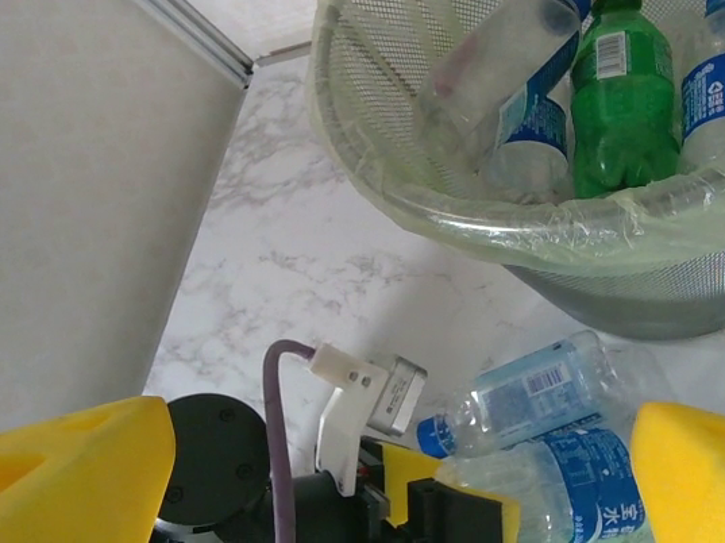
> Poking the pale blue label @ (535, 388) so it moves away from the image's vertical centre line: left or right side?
left
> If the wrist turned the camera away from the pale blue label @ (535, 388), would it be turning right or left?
left
